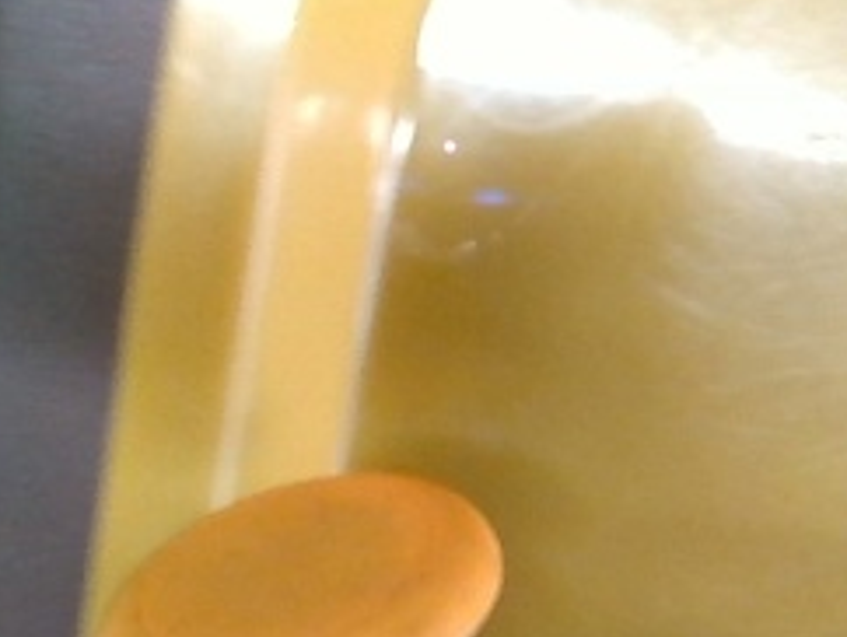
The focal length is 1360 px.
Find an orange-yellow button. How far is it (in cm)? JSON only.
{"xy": [313, 607], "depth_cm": 13.0}
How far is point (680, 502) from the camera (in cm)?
18.2
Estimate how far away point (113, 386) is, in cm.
18.0
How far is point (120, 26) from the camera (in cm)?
17.3
